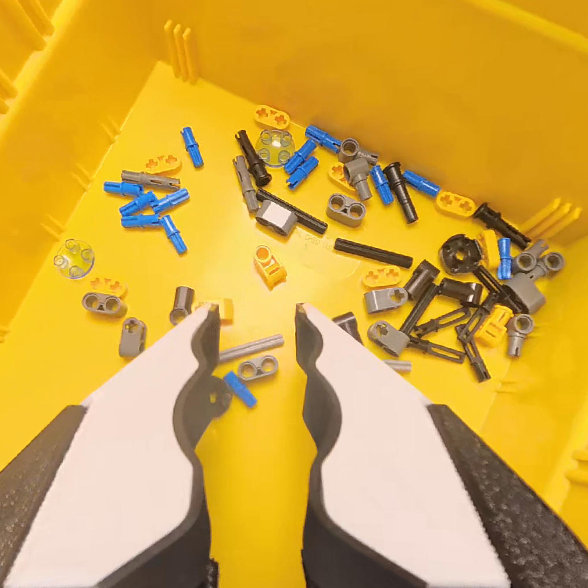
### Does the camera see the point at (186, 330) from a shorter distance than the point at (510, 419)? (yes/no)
yes

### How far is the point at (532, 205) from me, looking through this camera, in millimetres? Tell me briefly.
Approximately 186 mm.

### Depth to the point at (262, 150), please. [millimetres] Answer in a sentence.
The point at (262, 150) sits about 197 mm away.

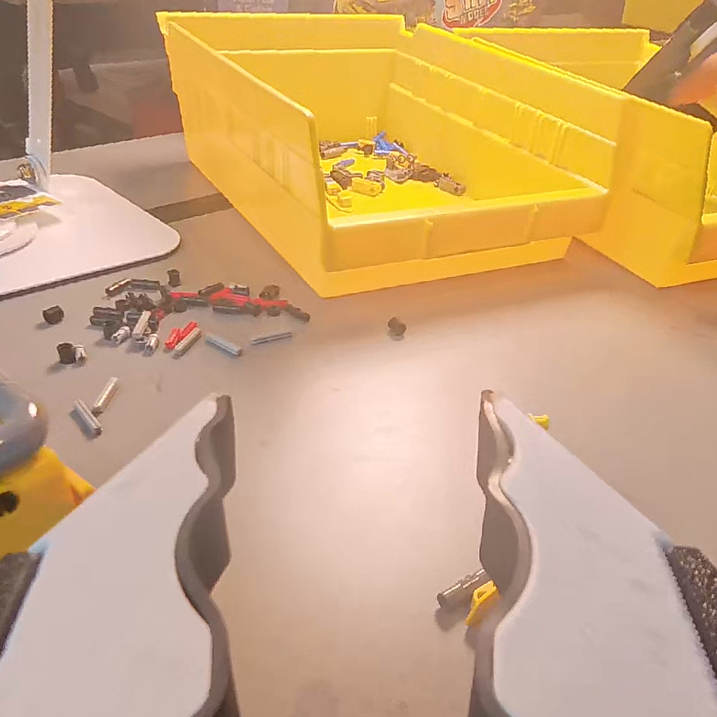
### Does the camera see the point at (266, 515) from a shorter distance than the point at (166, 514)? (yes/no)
no

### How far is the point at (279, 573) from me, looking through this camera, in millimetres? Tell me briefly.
Approximately 238 mm.

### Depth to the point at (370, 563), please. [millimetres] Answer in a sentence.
The point at (370, 563) sits about 244 mm away.

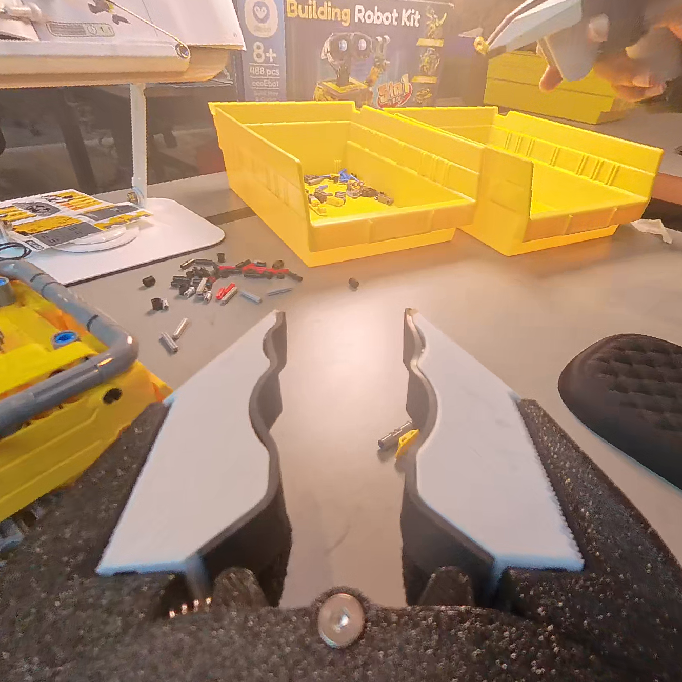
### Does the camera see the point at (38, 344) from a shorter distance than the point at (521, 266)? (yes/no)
yes

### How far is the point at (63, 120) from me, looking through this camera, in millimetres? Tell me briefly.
Approximately 1655 mm.

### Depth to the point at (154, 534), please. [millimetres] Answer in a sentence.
The point at (154, 534) sits about 66 mm away.

